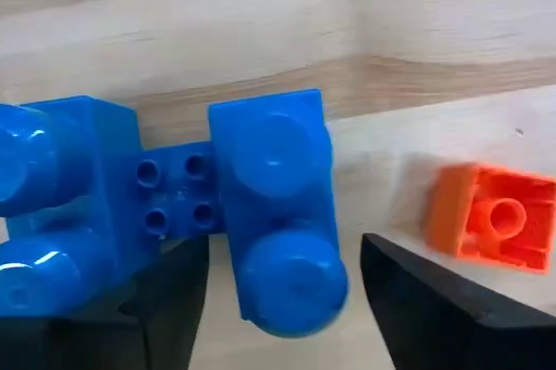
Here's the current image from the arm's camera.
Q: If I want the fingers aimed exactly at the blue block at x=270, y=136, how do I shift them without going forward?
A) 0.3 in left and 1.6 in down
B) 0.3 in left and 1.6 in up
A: B
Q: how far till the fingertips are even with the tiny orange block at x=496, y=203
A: 0.4 in
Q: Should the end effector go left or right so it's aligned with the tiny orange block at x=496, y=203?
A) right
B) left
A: A
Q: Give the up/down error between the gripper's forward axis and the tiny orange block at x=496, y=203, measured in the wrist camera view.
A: 0.5 in up
